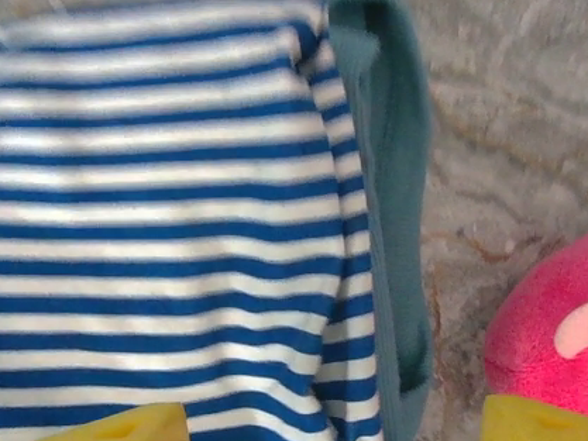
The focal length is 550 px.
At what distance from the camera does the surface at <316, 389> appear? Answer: Its depth is about 13.1cm.
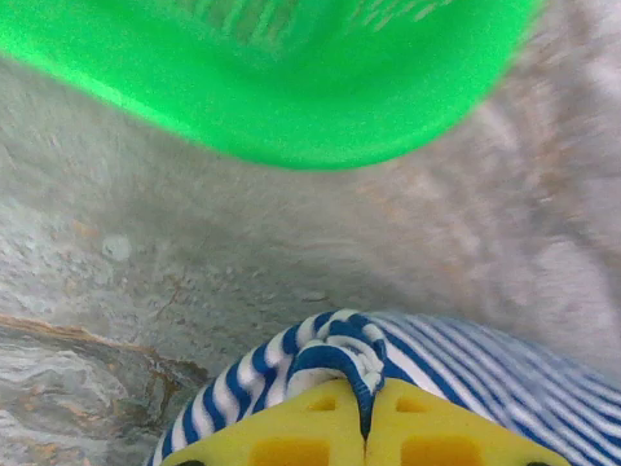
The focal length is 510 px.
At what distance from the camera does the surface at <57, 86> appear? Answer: Its depth is about 19.4cm.
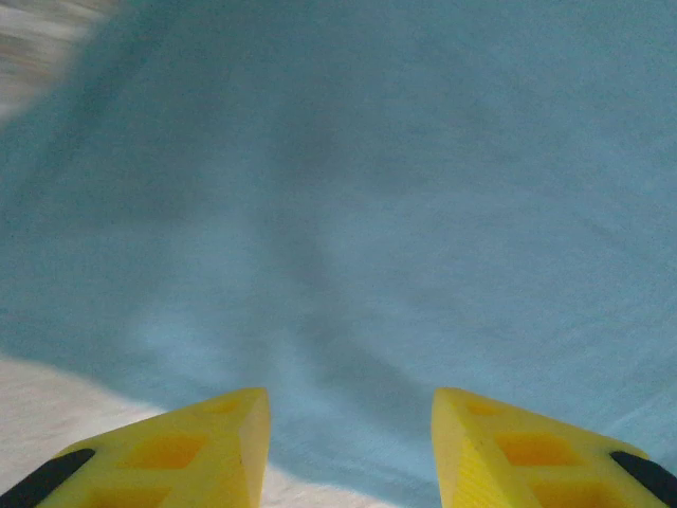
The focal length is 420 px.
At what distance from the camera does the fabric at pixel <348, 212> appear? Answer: Its depth is about 14.2cm.
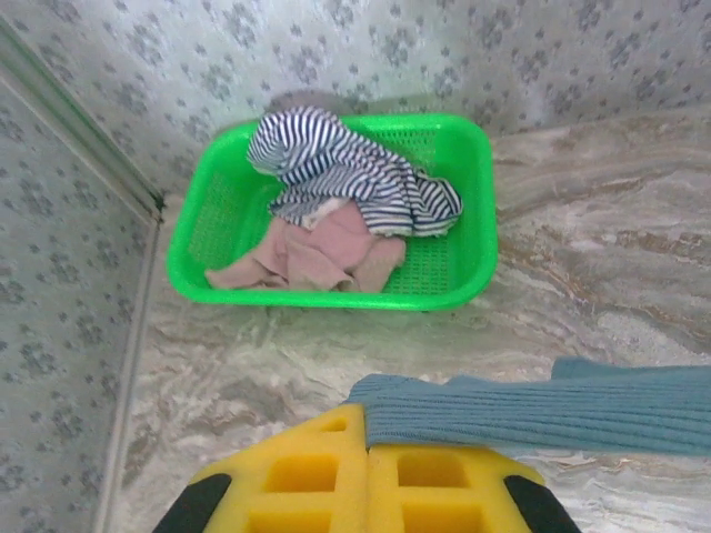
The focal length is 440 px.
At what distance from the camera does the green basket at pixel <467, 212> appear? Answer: Its depth is about 53.5cm.
